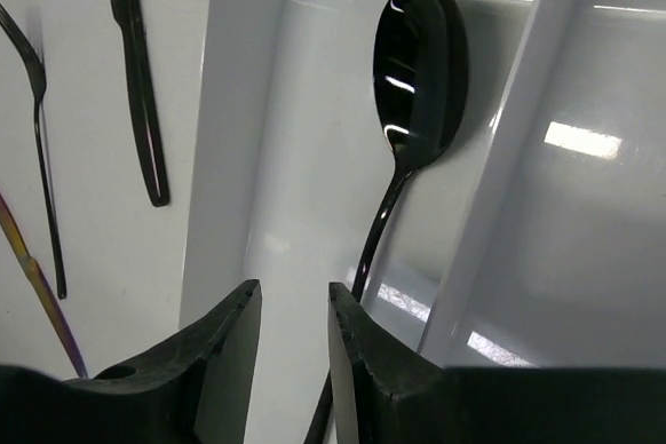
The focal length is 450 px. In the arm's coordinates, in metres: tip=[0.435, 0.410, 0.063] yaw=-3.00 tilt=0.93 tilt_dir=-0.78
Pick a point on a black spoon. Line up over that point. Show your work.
Black spoon: at (420, 49)
Where the gripper would land: (353, 271)
Offset right in the picture ≈ 0.034 m
Offset up in the picture ≈ 0.075 m
Picture right, in the arm's axes = (cos(yaw), sin(yaw)) = (cos(-3.00), sin(-3.00)) = (-0.990, -0.141)
Picture up, in the arm's axes = (-sin(yaw), cos(yaw)) = (0.141, -0.990)
Move = offset right · picture right + offset up · picture up = 0.034 · (-0.990, -0.141) + 0.075 · (0.141, -0.990) = (-0.023, -0.079) m
New position = tip + move = (0.435, 0.410) + (-0.023, -0.079) = (0.412, 0.331) m
Distance to move = √((-0.023)² + (-0.079)²) = 0.082 m
Lined up to begin with (within 0.02 m)? 0.082 ≥ 0.02, so no
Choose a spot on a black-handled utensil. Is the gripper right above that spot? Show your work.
Black-handled utensil: at (141, 97)
Where the gripper would land: (353, 271)
Offset right in the picture ≈ -0.130 m
Offset up in the picture ≈ 0.074 m
Picture right, in the arm's axes = (cos(yaw), sin(yaw)) = (cos(-3.00), sin(-3.00)) = (-0.990, -0.141)
Picture up, in the arm's axes = (-sin(yaw), cos(yaw)) = (0.141, -0.990)
Move = offset right · picture right + offset up · picture up = -0.130 · (-0.990, -0.141) + 0.074 · (0.141, -0.990) = (0.139, -0.055) m
New position = tip + move = (0.435, 0.410) + (0.139, -0.055) = (0.574, 0.355) m
Distance to move = √(0.139² + (-0.055)²) = 0.149 m
Lined up (within 0.02 m)? 0.149 ≥ 0.02, so no
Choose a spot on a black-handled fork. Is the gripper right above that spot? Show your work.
Black-handled fork: at (37, 71)
Where the gripper would land: (353, 271)
Offset right in the picture ≈ -0.257 m
Offset up in the picture ≈ 0.101 m
Picture right, in the arm's axes = (cos(yaw), sin(yaw)) = (cos(-3.00), sin(-3.00)) = (-0.990, -0.141)
Picture up, in the arm's axes = (-sin(yaw), cos(yaw)) = (0.141, -0.990)
Move = offset right · picture right + offset up · picture up = -0.257 · (-0.990, -0.141) + 0.101 · (0.141, -0.990) = (0.269, -0.064) m
New position = tip + move = (0.435, 0.410) + (0.269, -0.064) = (0.704, 0.346) m
Distance to move = √(0.269² + (-0.064)²) = 0.277 m
Lined up (within 0.02 m)? 0.277 ≥ 0.02, so no
